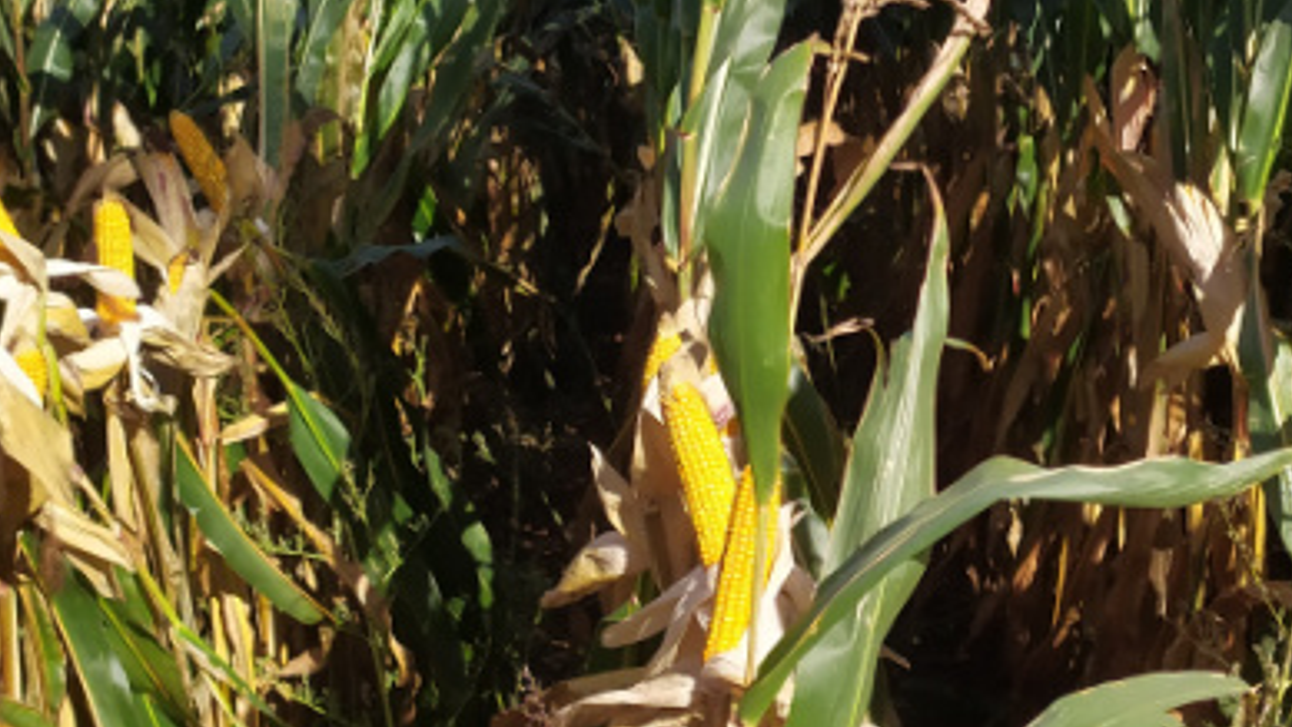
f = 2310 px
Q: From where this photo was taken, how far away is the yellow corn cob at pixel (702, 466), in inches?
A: The yellow corn cob at pixel (702, 466) sits about 73.1 inches away.
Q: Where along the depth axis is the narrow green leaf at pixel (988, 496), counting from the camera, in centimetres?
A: 169.5 centimetres.
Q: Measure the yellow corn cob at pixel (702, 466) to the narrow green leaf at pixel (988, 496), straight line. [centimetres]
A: My estimate is 28.1 centimetres.
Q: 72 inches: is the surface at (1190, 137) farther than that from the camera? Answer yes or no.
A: Yes.
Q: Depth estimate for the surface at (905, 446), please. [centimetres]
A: Estimated at 191.4 centimetres.
